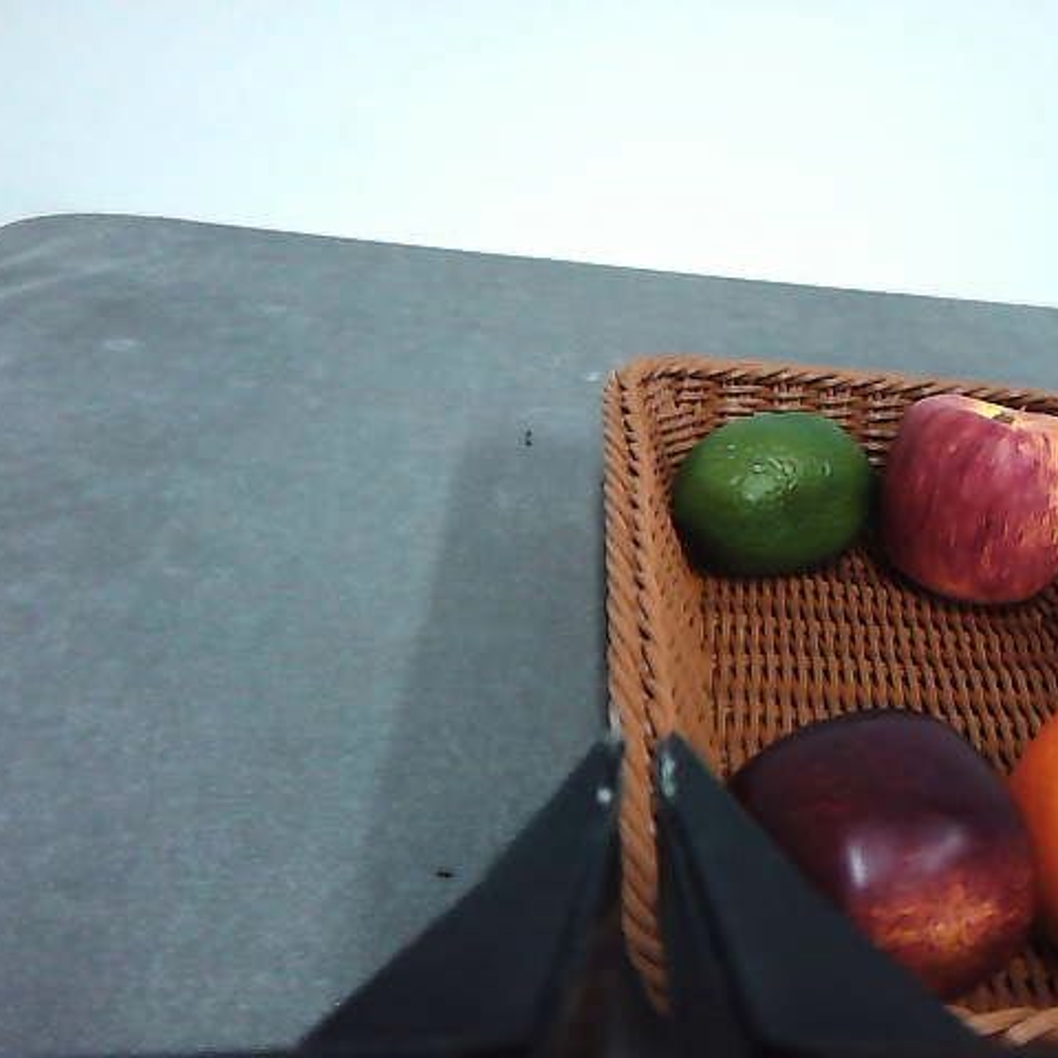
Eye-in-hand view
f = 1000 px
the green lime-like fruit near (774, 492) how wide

2.7 inches

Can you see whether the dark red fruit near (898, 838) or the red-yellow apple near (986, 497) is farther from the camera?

the red-yellow apple

